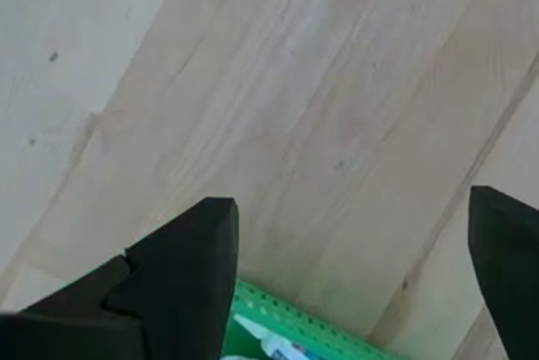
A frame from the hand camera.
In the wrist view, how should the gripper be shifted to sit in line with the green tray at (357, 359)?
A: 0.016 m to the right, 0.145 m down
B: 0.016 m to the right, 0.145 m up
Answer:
A
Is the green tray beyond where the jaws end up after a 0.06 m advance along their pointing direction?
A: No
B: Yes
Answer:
B
